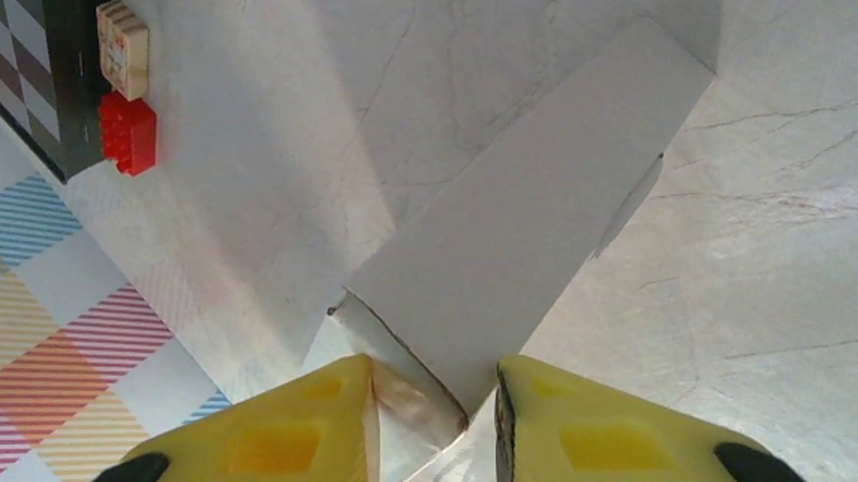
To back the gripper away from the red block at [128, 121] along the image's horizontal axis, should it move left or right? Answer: right
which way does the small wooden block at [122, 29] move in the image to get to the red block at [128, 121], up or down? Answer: down
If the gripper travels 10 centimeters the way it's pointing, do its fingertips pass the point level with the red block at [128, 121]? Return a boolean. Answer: False
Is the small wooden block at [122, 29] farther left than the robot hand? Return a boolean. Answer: True
